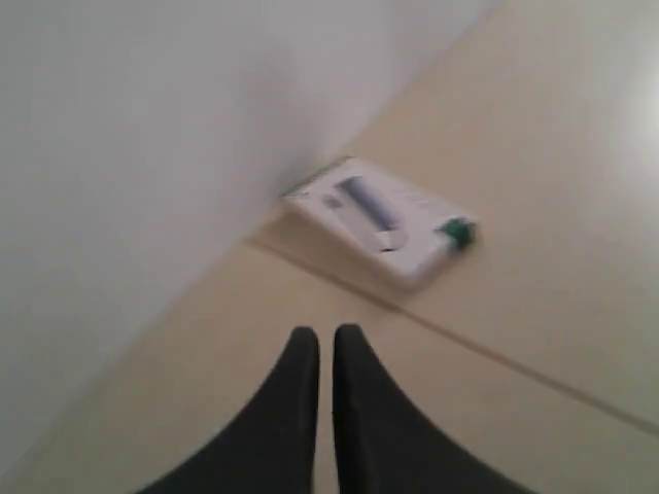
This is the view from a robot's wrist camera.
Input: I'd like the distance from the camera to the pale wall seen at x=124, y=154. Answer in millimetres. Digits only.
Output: 445
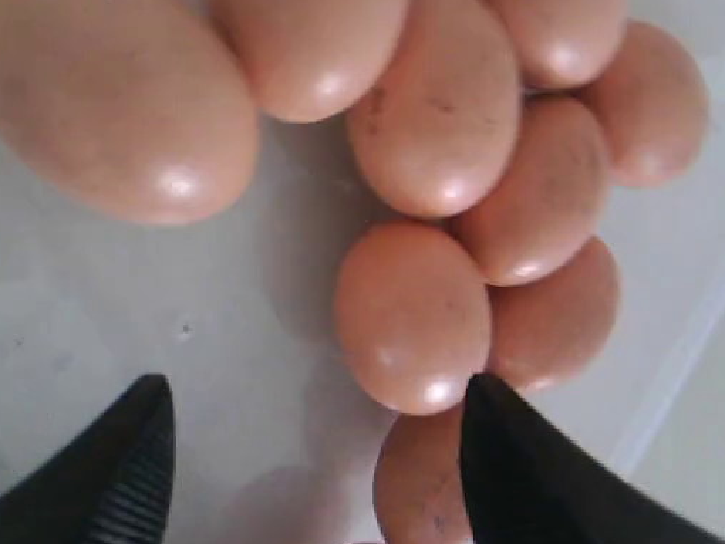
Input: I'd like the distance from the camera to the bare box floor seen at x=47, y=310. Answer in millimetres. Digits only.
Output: 163
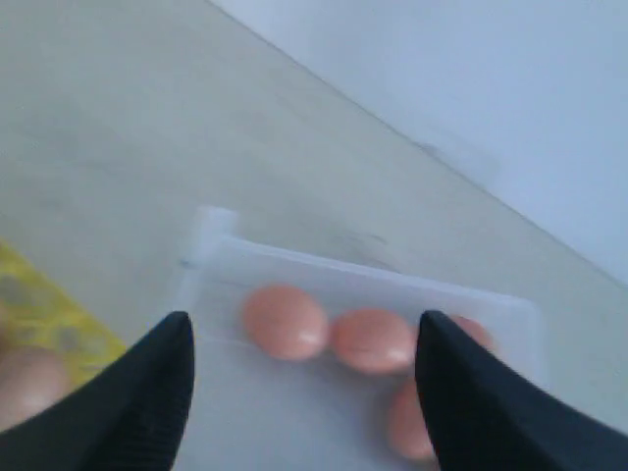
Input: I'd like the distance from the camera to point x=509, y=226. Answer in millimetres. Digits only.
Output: 454
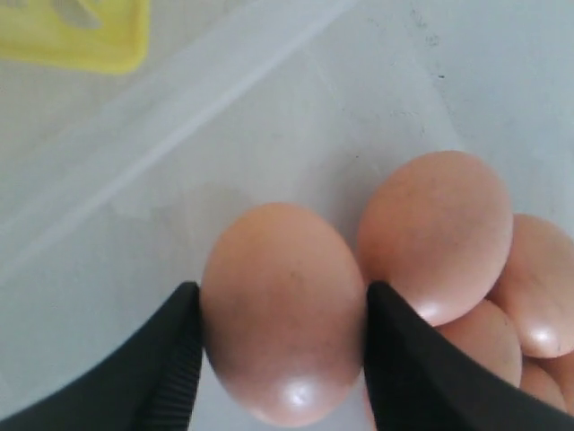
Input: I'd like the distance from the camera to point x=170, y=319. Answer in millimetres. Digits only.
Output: 94
